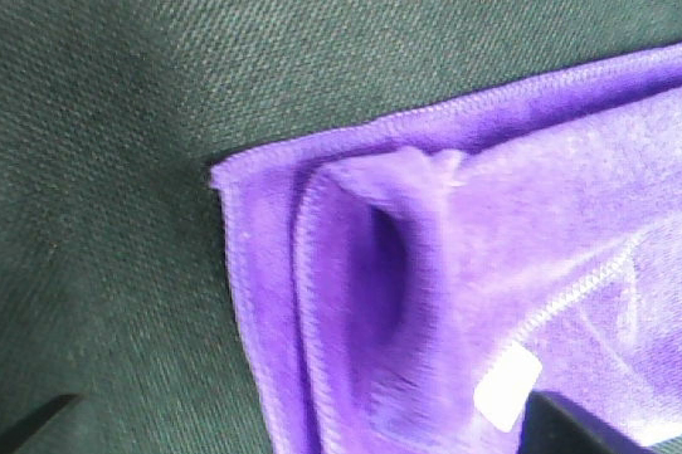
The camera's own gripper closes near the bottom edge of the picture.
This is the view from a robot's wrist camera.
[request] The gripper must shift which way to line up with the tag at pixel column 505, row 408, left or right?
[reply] To line up with the tag at pixel column 505, row 408, the gripper must shift right.
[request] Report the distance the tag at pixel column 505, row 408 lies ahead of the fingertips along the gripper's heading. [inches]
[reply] Along where the gripper points, the separation between its tips and the tag at pixel column 505, row 408 is 2.4 in.
